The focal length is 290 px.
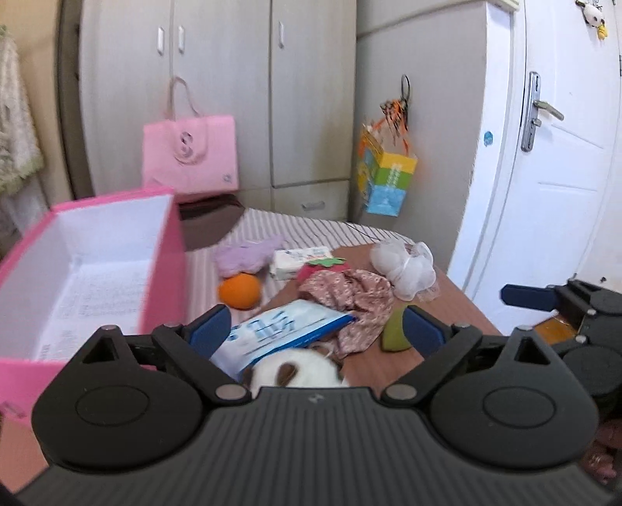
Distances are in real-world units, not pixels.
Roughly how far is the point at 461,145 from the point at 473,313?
464 mm

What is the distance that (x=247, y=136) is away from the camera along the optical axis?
99.3cm

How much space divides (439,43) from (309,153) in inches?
26.03

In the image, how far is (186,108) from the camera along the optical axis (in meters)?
0.857

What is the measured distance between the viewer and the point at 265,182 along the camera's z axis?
1.108 m

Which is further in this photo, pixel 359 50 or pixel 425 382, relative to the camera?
pixel 359 50

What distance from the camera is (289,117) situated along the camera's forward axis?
1.020 m

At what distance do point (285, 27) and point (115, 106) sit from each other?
2.168 ft

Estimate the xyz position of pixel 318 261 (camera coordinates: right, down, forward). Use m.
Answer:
(0.006, 0.025, 0.352)

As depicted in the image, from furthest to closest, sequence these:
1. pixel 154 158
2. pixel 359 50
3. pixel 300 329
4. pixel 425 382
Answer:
pixel 359 50 → pixel 154 158 → pixel 300 329 → pixel 425 382

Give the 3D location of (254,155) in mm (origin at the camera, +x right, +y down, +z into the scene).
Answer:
(-220, -316, 1039)

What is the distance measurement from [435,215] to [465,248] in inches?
4.88

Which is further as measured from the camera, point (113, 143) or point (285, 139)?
point (285, 139)

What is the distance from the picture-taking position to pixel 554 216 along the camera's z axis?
2.427 feet

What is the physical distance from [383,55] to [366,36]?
0.579 feet

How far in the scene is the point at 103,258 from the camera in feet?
1.162

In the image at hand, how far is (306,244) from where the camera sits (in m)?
0.454

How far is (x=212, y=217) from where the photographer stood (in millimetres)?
560

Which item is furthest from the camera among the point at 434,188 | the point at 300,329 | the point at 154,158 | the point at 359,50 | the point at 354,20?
the point at 359,50

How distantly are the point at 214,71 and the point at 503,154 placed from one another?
0.925 meters

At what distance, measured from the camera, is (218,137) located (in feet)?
2.818

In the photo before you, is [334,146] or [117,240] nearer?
[117,240]

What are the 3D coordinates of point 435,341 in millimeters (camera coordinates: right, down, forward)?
(48, 40, 103)
